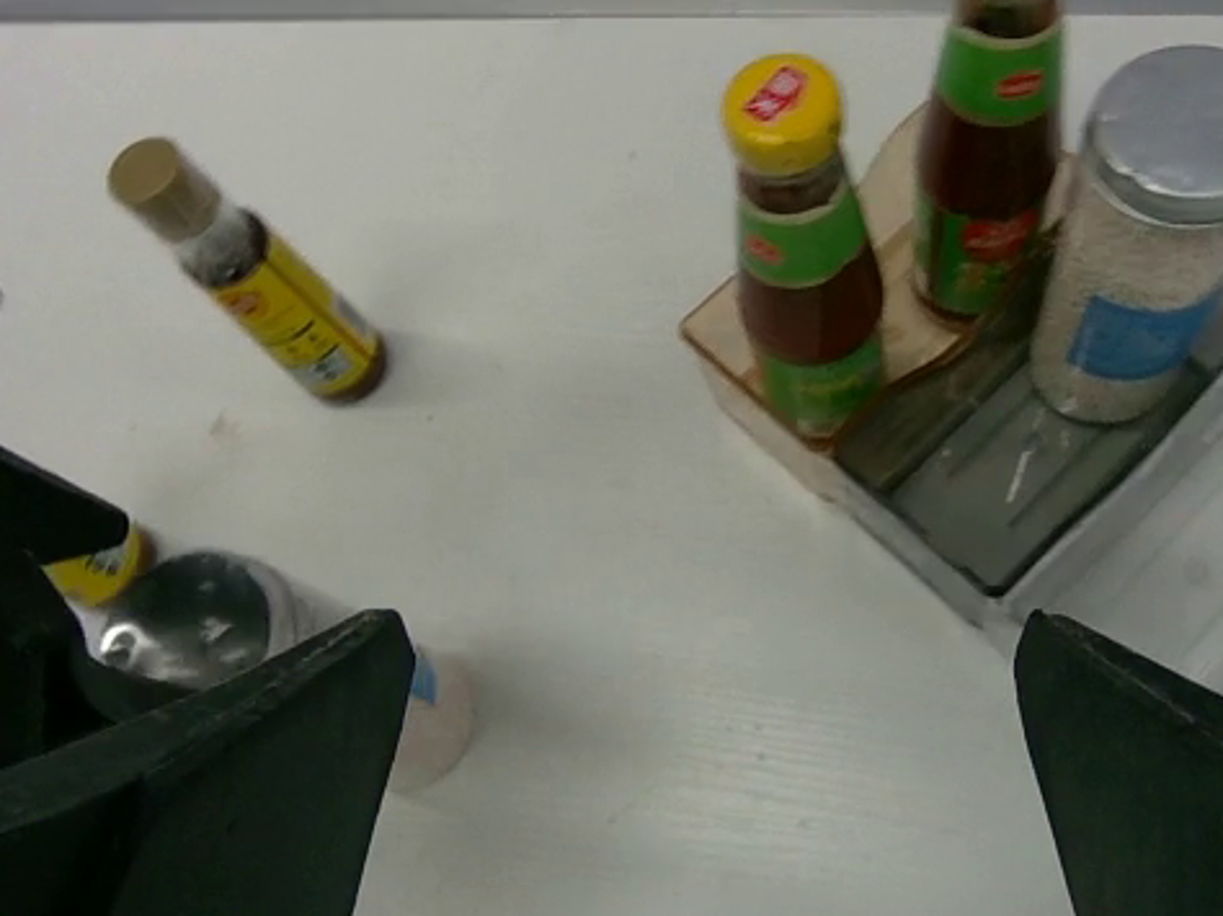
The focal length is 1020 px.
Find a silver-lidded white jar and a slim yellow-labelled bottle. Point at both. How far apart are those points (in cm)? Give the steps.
Silver-lidded white jar: at (1193, 130), depth: about 28.8 cm
Slim yellow-labelled bottle: at (310, 331), depth: about 43.3 cm
Gap across the image: about 31.0 cm
Depth gap = 43.3 - 28.8 = 14.5 cm
Total distance = sqrt(gap across the image^2 + depth gap^2) = sqrt(31.0^2 + 14.5^2) = 34.2 cm
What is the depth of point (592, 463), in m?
0.45
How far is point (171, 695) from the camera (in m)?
0.24
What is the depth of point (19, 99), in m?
0.60
